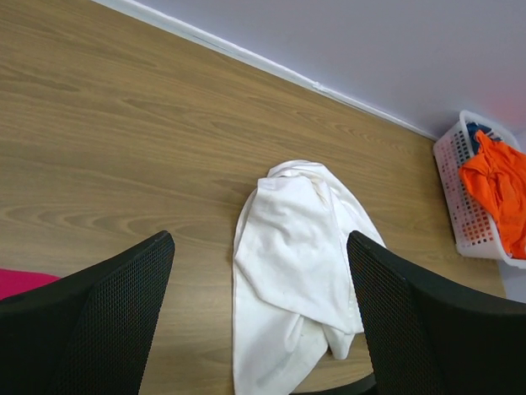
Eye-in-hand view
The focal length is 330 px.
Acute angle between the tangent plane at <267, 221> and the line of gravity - 27°
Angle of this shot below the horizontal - 54°
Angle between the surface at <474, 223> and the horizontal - 71°
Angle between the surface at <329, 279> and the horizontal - 20°
